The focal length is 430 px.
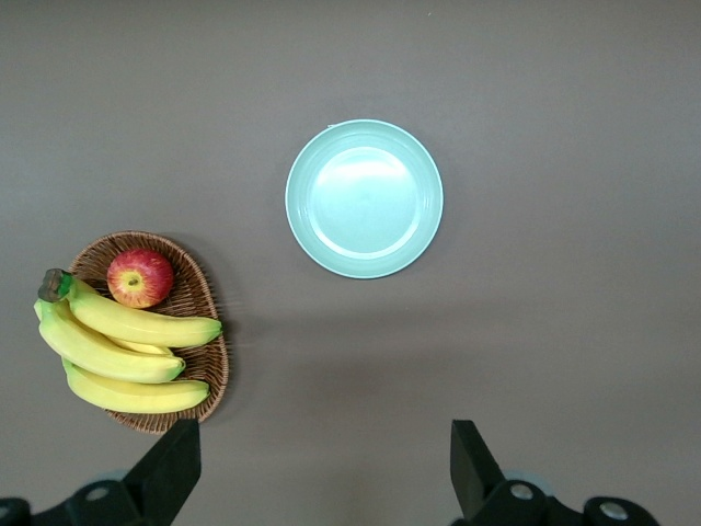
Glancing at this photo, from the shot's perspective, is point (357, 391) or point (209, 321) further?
point (357, 391)

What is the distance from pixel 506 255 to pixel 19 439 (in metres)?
0.75

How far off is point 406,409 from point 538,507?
1.666 ft

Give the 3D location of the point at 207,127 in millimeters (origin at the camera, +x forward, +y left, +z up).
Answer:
(554, 192, 184)

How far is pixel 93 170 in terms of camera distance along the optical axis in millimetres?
569

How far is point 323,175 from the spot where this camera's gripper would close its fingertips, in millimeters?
423

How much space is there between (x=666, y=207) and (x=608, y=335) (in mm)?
179

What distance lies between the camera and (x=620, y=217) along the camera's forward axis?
53.9 cm

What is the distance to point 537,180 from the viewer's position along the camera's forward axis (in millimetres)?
539

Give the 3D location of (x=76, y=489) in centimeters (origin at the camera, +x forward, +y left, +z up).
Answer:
(63.0, 41.6, -33.1)

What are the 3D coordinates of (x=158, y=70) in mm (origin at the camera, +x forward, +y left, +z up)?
(548, 255, 257)

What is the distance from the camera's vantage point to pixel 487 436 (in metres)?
0.58

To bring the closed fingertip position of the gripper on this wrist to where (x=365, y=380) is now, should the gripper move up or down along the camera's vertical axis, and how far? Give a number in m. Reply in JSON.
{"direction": "down", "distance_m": 0.093}

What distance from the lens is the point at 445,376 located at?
57.7 centimetres

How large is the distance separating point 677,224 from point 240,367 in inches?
23.84

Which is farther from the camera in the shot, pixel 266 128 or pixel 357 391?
pixel 357 391

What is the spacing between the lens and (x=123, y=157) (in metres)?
0.56

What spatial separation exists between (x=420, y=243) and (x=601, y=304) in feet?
0.83

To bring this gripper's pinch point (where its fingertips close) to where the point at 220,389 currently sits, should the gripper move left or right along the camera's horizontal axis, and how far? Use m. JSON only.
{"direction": "left", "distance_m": 0.166}

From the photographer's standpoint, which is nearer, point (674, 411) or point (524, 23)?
point (524, 23)

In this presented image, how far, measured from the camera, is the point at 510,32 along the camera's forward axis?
519 millimetres

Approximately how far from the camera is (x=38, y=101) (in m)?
0.56

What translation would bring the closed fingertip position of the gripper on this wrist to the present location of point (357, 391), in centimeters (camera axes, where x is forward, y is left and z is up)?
(42.2, -1.5, -10.9)

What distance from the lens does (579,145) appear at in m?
0.53

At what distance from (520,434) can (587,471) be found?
10.8 cm
